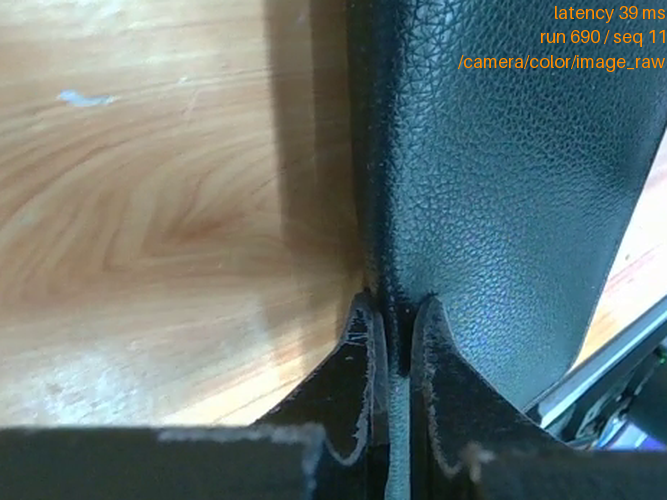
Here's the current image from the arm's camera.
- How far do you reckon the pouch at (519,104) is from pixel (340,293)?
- 2.5 inches
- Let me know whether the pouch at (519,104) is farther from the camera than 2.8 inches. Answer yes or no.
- yes
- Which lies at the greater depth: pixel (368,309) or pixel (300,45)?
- pixel (368,309)
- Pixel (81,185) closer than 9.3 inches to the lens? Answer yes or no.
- yes
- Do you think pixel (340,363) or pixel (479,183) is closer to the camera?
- pixel (340,363)
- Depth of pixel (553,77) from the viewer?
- 5.6 inches
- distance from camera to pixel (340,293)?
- 6.1 inches
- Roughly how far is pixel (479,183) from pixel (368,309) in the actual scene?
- 1.6 inches
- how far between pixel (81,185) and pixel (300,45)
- 1.7 inches
